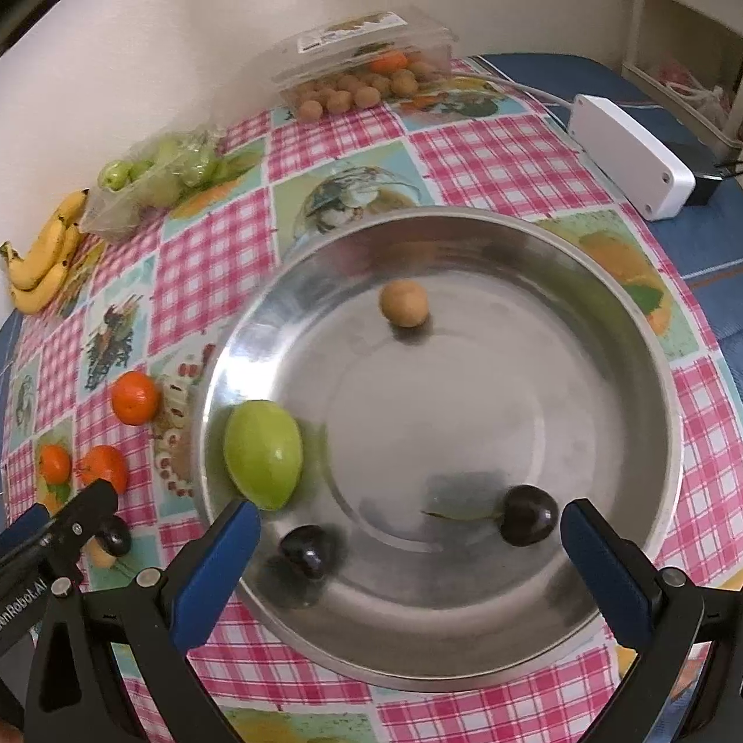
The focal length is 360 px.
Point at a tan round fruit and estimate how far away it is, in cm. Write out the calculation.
Position in the image: (404, 302)
Endpoints: (379, 306), (427, 301)
Span in pixels = sqrt((427 - 379)^2 + (306 - 301)^2) = 48 px
Real span: about 2.4 cm
Depth = focal length * real span / span in pixels = 360 * 2.4 / 48 = 18.0 cm
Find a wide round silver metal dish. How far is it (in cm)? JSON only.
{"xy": [537, 376], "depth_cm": 16.9}
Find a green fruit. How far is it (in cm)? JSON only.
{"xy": [262, 447], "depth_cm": 14.9}
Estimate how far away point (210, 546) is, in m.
0.075
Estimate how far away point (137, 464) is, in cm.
19.6
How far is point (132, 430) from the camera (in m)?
0.204
